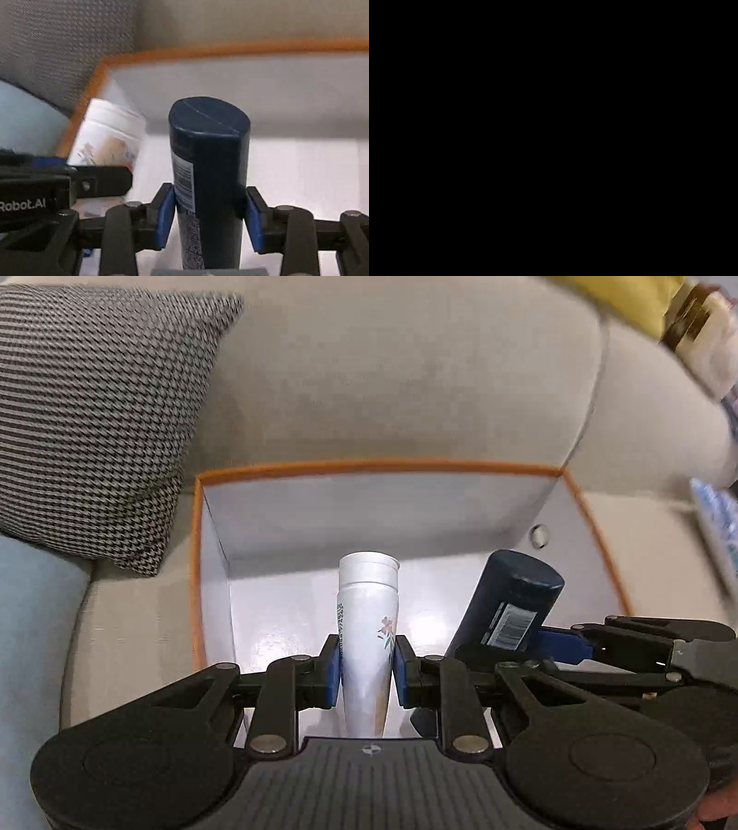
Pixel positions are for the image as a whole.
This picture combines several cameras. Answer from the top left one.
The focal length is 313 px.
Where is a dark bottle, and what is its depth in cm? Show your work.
Position in the image: (209, 171)
Edge pixels: (174, 183), (246, 182)
Apparent span = √((246 - 174)² + (183 - 182)²) = 72 px
Physical span ≈ 2.7 cm
Distance = focal length · physical span / apparent span = 313 · 2.7 / 72 = 11.7 cm
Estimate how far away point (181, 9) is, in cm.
33.2
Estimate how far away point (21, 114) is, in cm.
39.3
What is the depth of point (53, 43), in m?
0.332
